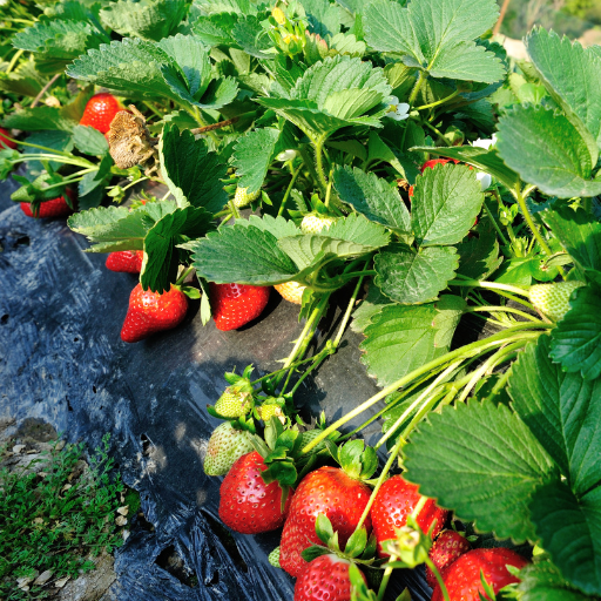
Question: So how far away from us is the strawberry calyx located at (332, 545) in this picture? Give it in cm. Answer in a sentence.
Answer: The camera is 34.0 cm from the strawberry calyx located at (332, 545).

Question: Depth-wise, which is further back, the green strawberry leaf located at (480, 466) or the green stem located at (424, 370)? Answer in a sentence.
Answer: The green stem sits farther back.

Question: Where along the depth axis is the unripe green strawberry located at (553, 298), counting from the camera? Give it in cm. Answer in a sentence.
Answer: Its depth is about 34.4 cm.

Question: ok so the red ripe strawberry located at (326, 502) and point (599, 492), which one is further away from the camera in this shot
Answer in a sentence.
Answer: The red ripe strawberry located at (326, 502) is the more distant one.

